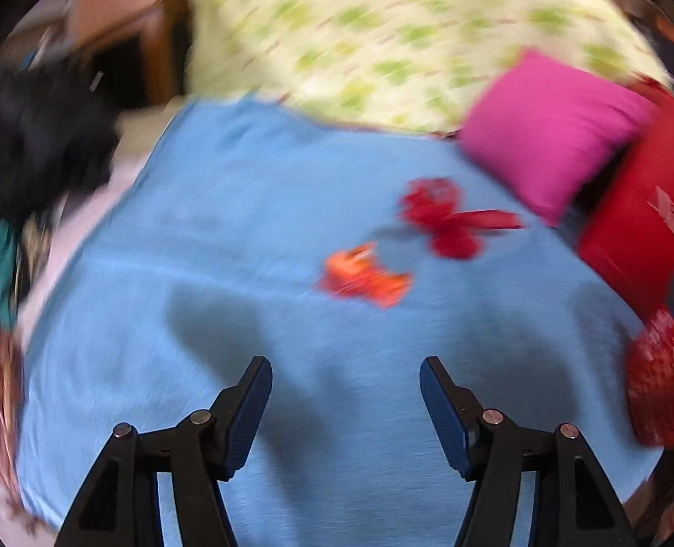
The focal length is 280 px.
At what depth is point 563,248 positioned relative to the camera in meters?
0.34

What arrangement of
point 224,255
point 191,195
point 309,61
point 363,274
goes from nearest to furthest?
point 363,274, point 224,255, point 191,195, point 309,61

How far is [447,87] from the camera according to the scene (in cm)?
70.1

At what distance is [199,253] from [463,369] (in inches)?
11.36

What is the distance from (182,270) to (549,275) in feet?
1.45

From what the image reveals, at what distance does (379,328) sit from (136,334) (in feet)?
0.74

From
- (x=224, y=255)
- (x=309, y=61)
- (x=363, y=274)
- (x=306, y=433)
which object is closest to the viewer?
(x=306, y=433)

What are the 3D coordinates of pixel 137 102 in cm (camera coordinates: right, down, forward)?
(-66.5, -58.3, 62.6)

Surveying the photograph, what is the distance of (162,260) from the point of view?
27.3 cm

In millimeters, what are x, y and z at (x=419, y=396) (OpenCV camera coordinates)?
(62, 92, 191)

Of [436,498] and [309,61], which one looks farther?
[309,61]

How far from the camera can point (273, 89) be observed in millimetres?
705

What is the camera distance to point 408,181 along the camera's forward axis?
0.42 meters

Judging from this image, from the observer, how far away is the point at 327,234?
0.32m

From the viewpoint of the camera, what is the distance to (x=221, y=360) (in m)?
0.20

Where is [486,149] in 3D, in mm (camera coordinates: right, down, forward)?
(309, -263, 487)

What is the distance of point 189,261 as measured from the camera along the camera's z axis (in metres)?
0.28

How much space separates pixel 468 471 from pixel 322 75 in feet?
2.84

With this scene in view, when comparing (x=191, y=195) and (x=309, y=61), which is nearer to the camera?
(x=191, y=195)

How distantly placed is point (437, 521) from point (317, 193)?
0.39 m

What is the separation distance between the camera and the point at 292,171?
425 mm

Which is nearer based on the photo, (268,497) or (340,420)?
(268,497)

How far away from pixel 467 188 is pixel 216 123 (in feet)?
1.64
